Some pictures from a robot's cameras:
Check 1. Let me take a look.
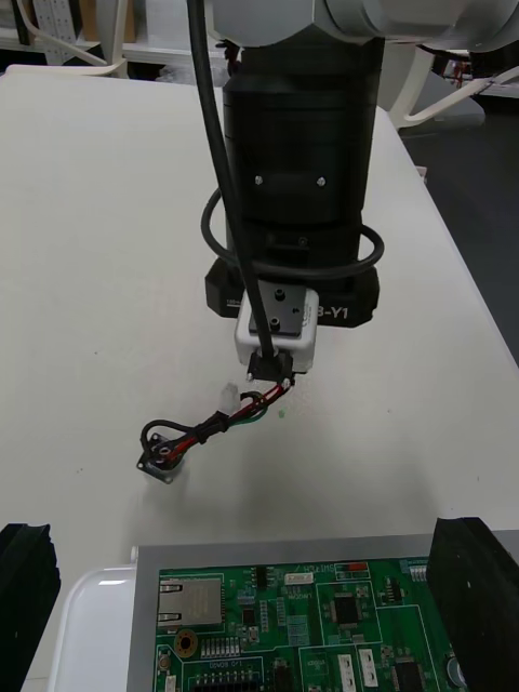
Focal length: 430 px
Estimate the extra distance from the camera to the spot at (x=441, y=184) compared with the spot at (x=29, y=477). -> About 186.2 centimeters.
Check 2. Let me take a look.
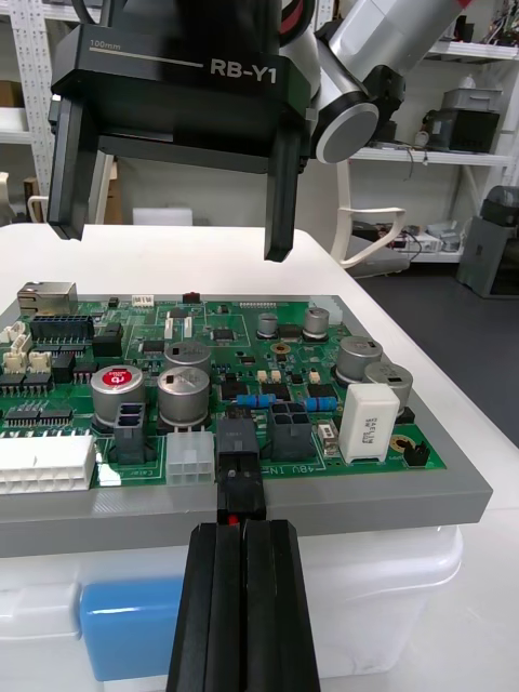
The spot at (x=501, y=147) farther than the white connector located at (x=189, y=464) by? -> About 276.4 centimeters.
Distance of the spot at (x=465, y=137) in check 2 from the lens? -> About 283.0 centimeters.
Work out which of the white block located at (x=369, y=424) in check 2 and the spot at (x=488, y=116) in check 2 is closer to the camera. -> The white block located at (x=369, y=424) in check 2.
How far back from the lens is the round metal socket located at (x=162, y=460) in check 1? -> About 35.6 centimeters.
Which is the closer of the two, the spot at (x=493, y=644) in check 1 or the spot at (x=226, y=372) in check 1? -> The spot at (x=493, y=644) in check 1.
